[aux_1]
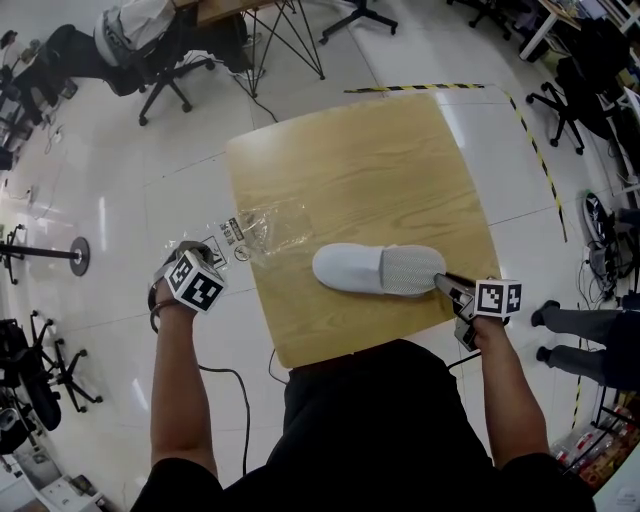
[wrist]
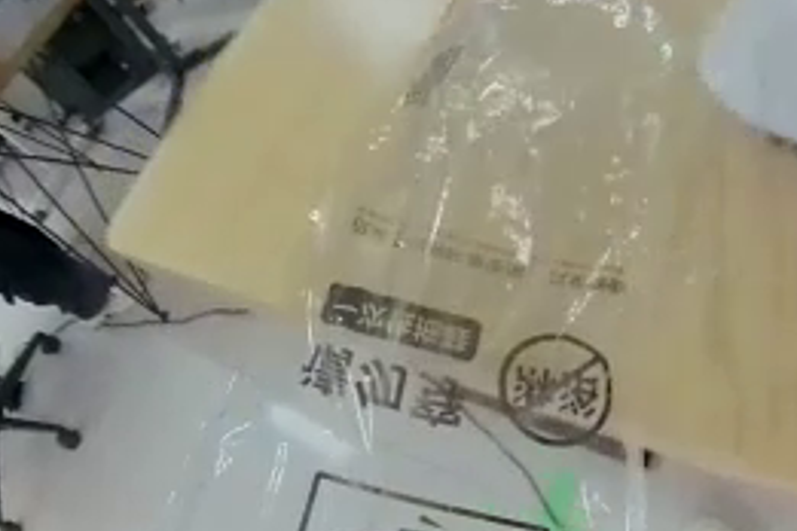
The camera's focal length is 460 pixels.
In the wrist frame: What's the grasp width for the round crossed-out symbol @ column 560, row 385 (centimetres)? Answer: 4.7
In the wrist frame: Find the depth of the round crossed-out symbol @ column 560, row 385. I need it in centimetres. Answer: 17.8
